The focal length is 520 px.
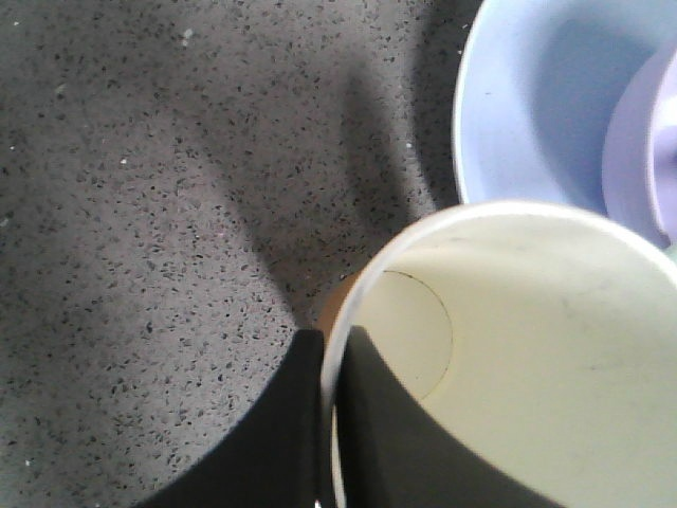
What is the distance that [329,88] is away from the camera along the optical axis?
0.228 m

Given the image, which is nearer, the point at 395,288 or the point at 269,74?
the point at 395,288

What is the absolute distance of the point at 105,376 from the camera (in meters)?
0.212

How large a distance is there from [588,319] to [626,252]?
30 millimetres

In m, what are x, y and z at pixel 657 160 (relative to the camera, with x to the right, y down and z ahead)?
(0.153, -0.032, 0.246)

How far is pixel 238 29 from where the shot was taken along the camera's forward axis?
22.3 cm

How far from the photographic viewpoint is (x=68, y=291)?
0.210 metres

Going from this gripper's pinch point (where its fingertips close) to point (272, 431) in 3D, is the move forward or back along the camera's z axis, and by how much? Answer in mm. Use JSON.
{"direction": "back", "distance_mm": 45}

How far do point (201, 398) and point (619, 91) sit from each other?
9.12 inches

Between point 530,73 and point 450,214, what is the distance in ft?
0.527

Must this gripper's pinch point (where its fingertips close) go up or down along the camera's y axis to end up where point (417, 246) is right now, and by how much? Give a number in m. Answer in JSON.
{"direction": "up", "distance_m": 0.026}

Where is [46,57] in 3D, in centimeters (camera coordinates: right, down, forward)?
(-11.4, -6.9, 21.1)

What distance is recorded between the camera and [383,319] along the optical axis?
204 mm

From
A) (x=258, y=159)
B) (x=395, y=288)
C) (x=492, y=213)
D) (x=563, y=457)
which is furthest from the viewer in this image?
(x=258, y=159)

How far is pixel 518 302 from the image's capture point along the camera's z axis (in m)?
0.154

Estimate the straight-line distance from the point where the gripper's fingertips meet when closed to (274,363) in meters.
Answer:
0.109

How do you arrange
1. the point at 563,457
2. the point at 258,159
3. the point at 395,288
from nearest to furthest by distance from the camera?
the point at 563,457
the point at 395,288
the point at 258,159

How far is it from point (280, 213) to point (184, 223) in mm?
41

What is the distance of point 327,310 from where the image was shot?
218 millimetres

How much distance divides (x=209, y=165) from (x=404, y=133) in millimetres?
86

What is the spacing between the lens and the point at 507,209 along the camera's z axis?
4.10 inches

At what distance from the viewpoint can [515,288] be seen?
15.1cm

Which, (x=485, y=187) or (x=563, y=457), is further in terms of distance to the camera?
(x=485, y=187)

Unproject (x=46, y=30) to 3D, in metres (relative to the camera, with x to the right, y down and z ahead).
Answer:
(-0.115, -0.080, 0.211)

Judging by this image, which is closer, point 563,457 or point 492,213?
point 492,213

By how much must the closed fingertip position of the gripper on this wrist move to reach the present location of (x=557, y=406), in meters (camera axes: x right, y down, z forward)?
(0.061, 0.018, 0.022)
